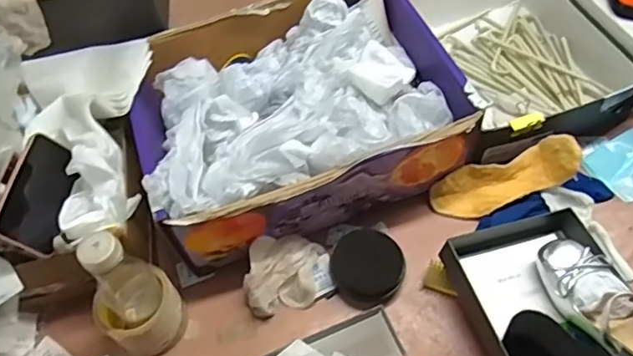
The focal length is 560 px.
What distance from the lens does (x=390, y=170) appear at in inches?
26.82

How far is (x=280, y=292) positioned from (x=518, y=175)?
1.142 feet

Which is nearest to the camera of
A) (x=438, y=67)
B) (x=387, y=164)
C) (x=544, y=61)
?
(x=387, y=164)

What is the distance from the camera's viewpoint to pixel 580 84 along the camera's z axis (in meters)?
0.816

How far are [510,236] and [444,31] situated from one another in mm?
386

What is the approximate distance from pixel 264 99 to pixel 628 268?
0.508 m

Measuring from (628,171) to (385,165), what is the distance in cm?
35.9

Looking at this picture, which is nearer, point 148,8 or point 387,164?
point 387,164

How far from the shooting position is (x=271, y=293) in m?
0.685

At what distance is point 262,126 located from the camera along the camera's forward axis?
703 millimetres

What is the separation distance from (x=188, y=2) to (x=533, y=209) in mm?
848

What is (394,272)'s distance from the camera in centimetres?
68.0

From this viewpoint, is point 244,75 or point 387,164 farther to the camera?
point 244,75

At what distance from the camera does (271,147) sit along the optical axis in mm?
653

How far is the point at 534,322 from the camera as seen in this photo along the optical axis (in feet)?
1.881

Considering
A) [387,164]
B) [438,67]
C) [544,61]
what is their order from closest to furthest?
[387,164]
[438,67]
[544,61]

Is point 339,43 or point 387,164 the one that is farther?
point 339,43

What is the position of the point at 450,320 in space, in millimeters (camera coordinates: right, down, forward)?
(163, 173, 674)

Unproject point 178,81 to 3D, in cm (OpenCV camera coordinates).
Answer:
(-18.7, -13.1, 75.8)

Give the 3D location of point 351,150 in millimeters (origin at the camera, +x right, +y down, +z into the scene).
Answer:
(39, -30, 625)

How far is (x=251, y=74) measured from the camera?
2.421 ft

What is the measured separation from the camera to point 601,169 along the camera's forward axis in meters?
0.760

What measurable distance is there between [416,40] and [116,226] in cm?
45.3
